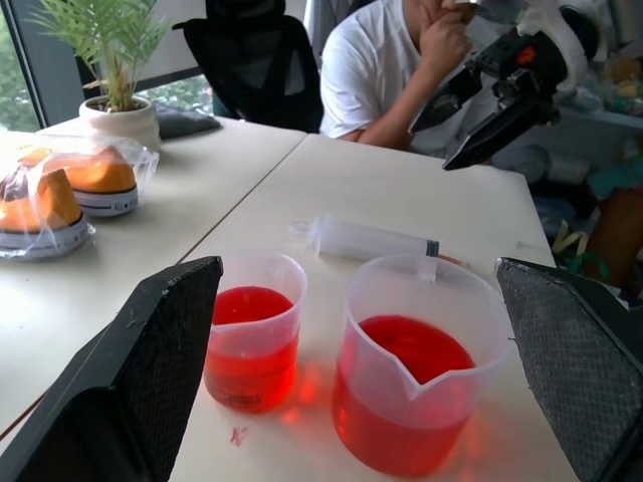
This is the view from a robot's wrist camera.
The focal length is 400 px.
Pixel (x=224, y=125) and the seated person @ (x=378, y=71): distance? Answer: 36.1 cm
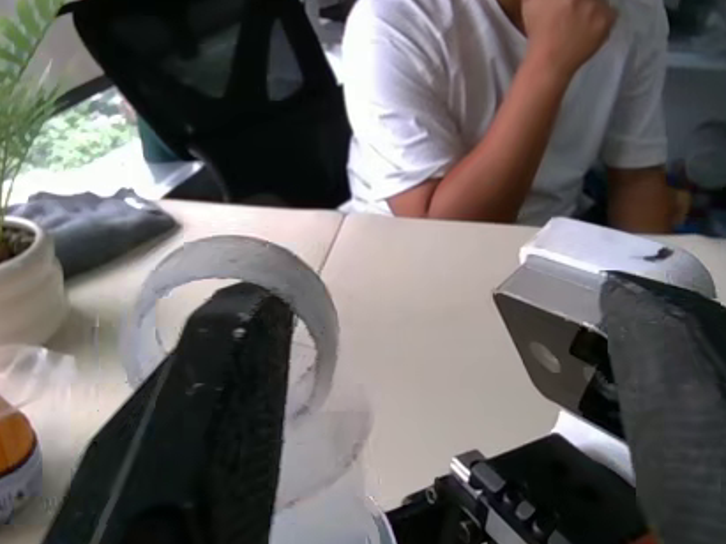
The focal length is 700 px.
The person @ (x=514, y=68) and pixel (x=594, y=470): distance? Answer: 72.9 cm
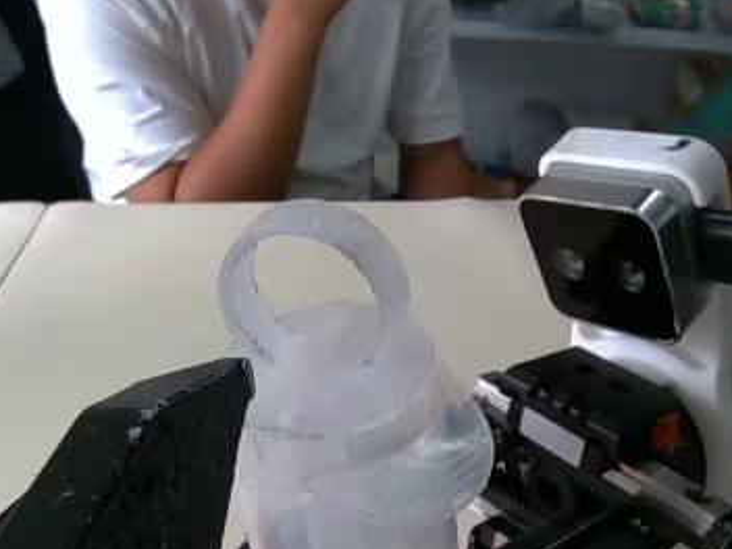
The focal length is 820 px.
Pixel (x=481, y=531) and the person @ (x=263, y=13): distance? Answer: 74.4 cm
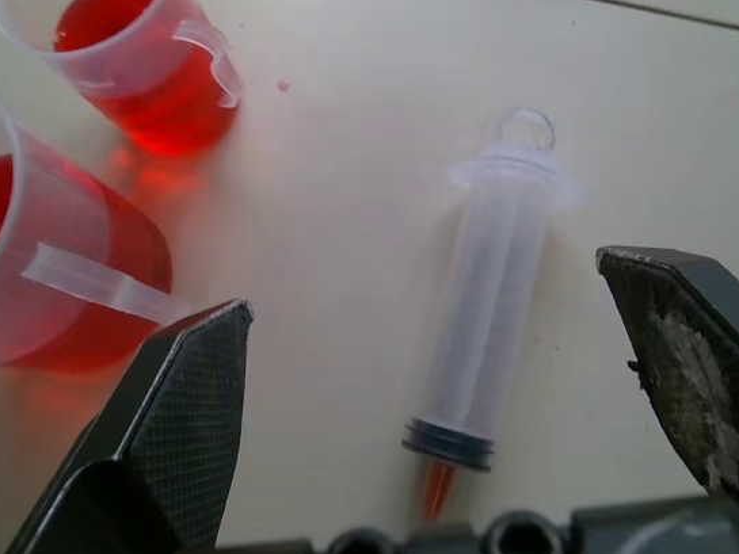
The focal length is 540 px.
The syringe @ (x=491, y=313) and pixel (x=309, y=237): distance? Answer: 8.2 cm
